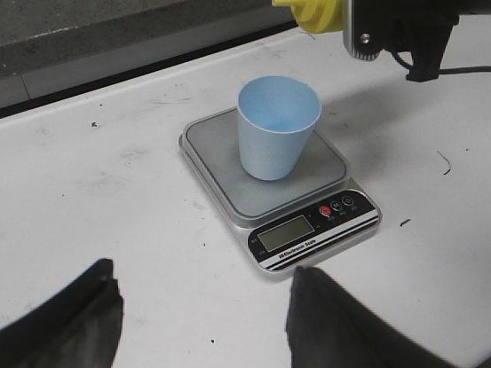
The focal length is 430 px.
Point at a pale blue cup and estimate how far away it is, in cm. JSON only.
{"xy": [278, 106], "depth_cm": 43.0}
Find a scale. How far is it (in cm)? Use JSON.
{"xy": [294, 221], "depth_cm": 43.2}
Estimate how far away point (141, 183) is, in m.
0.48
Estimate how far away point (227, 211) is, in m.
0.43
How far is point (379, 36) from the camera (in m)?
0.31
